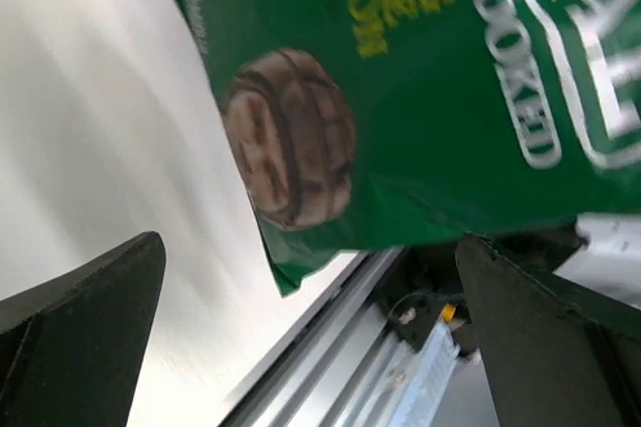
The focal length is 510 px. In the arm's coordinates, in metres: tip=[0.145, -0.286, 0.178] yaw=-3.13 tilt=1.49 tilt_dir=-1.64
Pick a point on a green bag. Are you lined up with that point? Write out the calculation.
Green bag: at (446, 53)
Going straight down, the gripper lands at: (69, 353)
Gap right in the picture ≈ 0.020 m
Gap up in the picture ≈ 0.067 m
Picture right, in the arm's axes = (cos(yaw), sin(yaw)) = (cos(-3.13), sin(-3.13)) = (-1.000, -0.012)
Picture up, in the arm's axes = (-sin(yaw), cos(yaw)) = (0.012, -1.000)
Move = gap right × picture right + gap up × picture up = 0.020 × (-1.000, -0.012) + 0.067 × (0.012, -1.000) = (-0.019, -0.067) m
Target = tip + move = (0.145, -0.286) + (-0.019, -0.067) = (0.126, -0.353) m
Length of the move = √((-0.019)² + (-0.067)²) = 0.070 m
Lined up (within 0.02 m)? 0.070 ≥ 0.02, so no
